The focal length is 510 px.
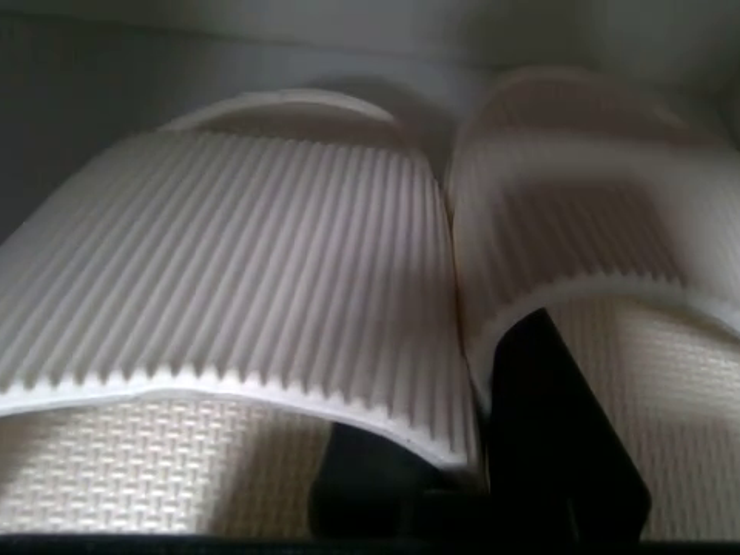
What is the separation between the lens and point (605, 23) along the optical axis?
19.4 cm

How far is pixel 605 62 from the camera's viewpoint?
0.210 meters

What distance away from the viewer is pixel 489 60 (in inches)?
8.25

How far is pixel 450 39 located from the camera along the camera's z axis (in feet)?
0.671

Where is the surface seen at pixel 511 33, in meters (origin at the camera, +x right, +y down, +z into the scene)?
(0.058, -0.101, 0.201)

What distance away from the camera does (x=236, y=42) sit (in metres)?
0.213

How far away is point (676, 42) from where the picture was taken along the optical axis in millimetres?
197

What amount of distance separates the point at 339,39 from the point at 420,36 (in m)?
0.033

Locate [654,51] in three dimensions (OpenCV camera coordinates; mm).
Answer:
(121, -97, 203)

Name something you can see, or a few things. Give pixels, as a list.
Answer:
- slippers (235, 278)

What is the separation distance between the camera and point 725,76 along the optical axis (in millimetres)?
209

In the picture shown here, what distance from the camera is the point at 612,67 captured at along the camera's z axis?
0.212 metres
